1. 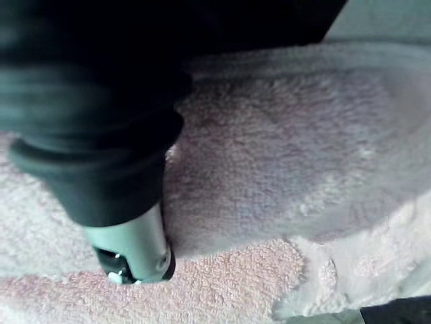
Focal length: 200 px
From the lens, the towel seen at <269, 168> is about 4.0 inches away.
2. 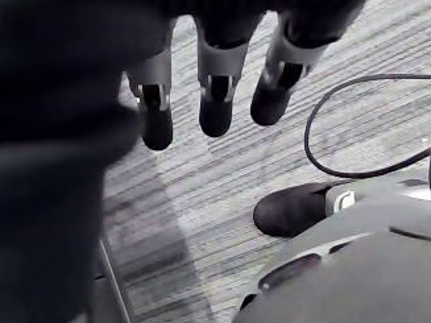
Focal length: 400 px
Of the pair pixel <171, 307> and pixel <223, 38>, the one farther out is pixel <171, 307>.
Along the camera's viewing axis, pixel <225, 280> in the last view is 24.1 inches out.
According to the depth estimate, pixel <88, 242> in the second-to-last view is 4.2 inches from the camera.
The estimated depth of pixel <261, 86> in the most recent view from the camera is 7.0 inches.
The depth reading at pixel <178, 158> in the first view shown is 3.7 inches.
